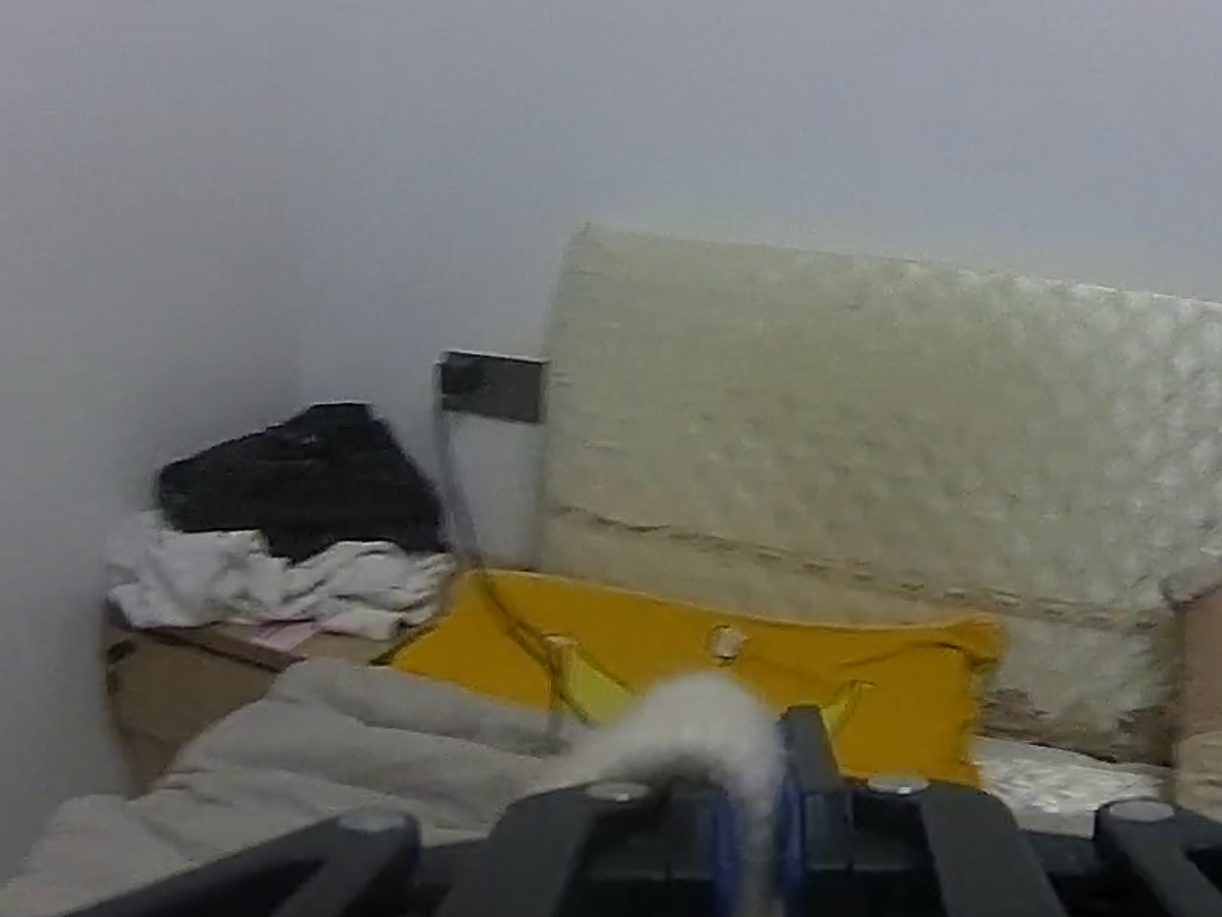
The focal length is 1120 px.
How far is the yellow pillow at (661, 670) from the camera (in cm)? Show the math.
True size ~ 63.1 cm
Endpoints: (406, 645), (975, 701)
Size in pixels = sqrt((975 - 406)**2 + (701 - 645)**2) = 572 px
Distance = focal length * true size / size in pixels = 1120 * 63.1 / 572 = 123.6 cm
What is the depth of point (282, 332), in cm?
163.7
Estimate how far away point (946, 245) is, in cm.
136.3
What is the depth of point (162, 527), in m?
1.317
